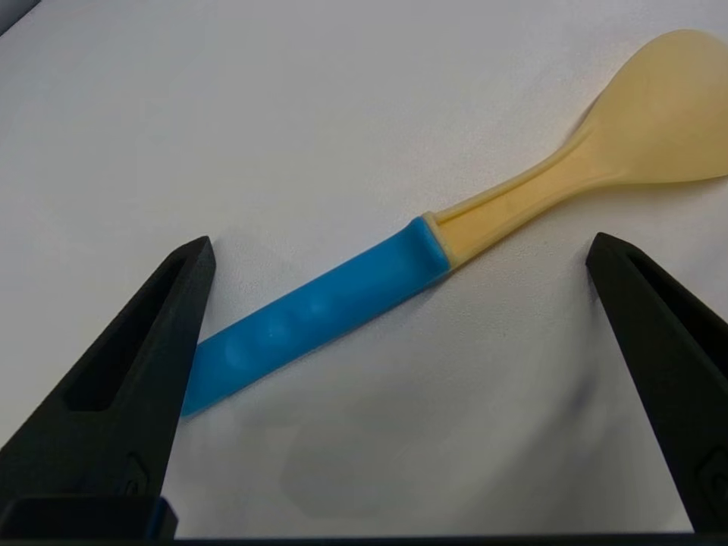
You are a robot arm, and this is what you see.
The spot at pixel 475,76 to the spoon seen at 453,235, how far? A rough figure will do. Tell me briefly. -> It's about 0.04 m.
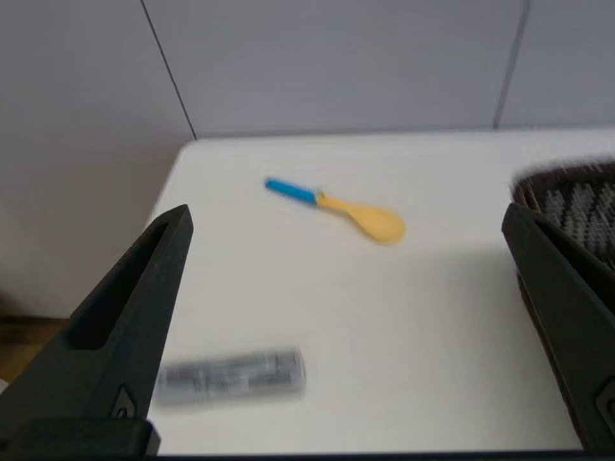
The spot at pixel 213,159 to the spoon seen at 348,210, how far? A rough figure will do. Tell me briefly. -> It's about 0.21 m.
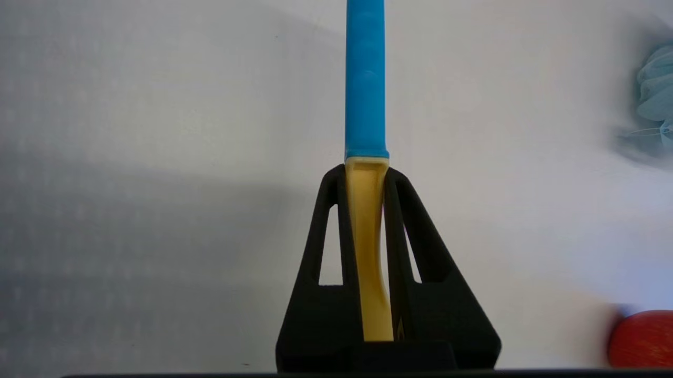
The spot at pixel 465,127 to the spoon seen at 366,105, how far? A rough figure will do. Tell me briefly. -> It's about 0.13 m.
